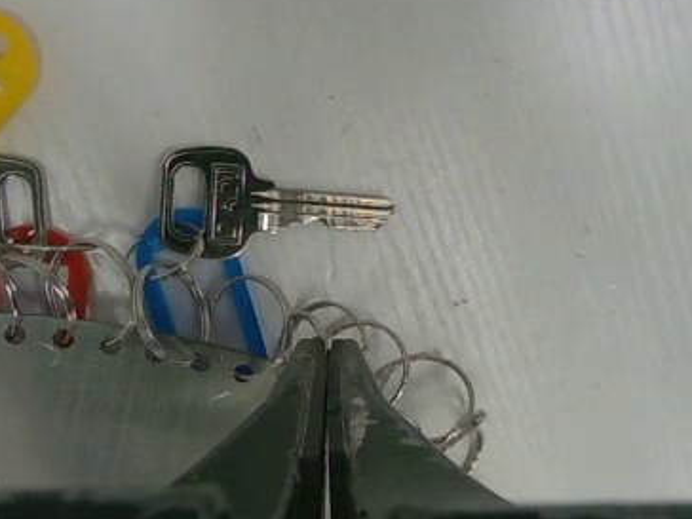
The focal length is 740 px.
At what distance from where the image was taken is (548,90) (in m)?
0.174

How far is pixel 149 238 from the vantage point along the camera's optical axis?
0.527 feet

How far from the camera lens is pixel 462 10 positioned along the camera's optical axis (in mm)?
167

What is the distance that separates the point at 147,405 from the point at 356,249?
0.059m

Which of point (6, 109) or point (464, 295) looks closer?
point (6, 109)

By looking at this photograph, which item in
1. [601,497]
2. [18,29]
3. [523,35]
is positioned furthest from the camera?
[601,497]

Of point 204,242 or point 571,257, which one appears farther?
point 571,257

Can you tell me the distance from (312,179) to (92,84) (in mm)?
51

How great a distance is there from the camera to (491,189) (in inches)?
6.92

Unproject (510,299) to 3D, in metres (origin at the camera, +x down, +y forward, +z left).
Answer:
(0.010, 0.182, -0.040)

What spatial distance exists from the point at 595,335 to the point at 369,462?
0.394ft

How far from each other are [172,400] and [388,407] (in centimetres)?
7.8

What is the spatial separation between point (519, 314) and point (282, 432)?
0.335 feet

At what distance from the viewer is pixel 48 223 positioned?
156 millimetres

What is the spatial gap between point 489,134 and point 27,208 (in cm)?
10.4

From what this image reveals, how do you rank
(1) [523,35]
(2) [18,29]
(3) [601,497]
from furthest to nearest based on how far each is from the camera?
(3) [601,497]
(1) [523,35]
(2) [18,29]

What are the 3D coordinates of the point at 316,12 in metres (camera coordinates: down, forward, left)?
(-0.054, 0.160, 0.006)

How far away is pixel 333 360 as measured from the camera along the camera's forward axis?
129 mm

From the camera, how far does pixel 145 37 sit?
154 mm

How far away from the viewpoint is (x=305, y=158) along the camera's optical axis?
0.165m

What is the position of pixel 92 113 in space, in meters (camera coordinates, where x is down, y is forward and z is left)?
(-0.031, 0.154, 0.053)

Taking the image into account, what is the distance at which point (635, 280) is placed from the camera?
188 millimetres

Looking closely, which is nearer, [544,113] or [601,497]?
[544,113]
